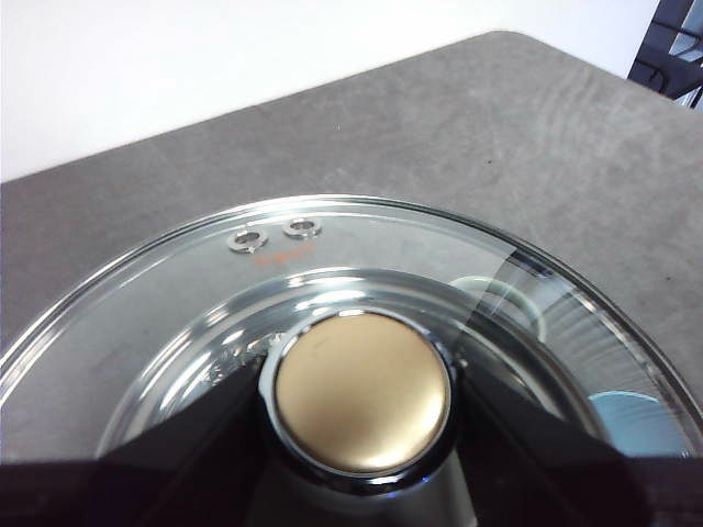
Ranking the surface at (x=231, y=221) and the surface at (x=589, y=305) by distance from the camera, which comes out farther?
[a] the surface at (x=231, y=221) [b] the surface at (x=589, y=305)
a

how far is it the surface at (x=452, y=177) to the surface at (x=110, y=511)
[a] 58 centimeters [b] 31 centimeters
a

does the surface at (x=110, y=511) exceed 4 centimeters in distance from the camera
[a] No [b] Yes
b

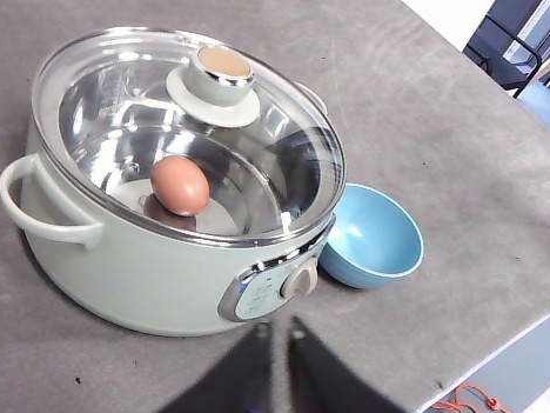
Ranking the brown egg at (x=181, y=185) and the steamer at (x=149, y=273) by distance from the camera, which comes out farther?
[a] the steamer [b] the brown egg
b

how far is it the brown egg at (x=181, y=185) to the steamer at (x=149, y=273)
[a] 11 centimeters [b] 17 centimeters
a

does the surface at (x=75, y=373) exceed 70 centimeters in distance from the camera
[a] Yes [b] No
b

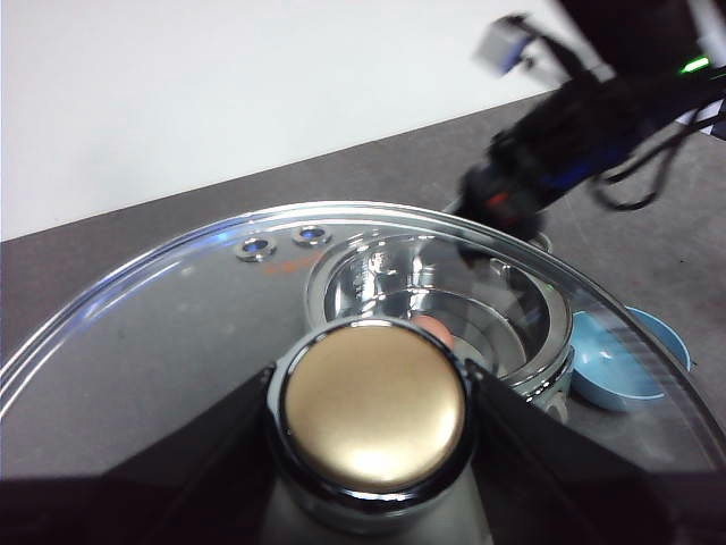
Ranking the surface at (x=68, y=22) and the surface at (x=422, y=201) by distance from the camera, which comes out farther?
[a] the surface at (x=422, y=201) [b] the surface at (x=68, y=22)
a

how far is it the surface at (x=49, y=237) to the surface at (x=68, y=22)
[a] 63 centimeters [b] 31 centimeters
b

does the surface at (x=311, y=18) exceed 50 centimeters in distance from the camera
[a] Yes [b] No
a

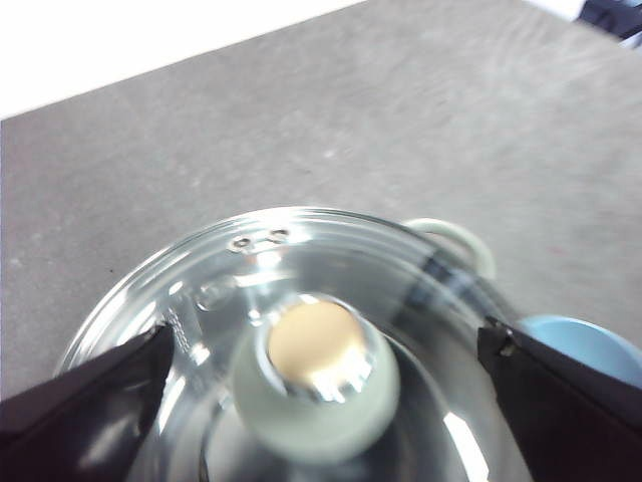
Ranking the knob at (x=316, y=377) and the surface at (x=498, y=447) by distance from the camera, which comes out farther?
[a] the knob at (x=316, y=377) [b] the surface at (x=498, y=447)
b

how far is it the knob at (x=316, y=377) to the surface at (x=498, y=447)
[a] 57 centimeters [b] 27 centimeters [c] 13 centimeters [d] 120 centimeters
c

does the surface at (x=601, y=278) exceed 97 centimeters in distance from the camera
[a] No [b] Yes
a

